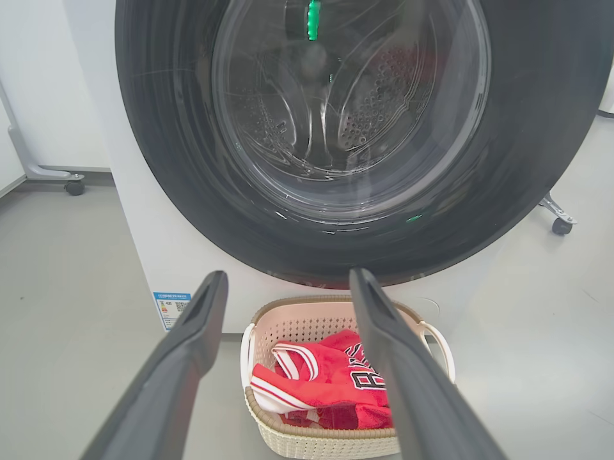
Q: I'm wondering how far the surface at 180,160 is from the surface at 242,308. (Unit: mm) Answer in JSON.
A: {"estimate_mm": 284}
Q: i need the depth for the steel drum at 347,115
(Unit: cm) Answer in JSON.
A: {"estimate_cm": 41}
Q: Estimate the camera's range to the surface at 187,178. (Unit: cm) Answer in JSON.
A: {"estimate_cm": 38}
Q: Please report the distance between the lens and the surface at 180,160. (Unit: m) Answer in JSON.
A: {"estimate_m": 0.37}
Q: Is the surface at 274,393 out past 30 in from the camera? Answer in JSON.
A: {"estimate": false}
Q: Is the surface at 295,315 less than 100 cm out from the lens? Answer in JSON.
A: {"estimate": true}
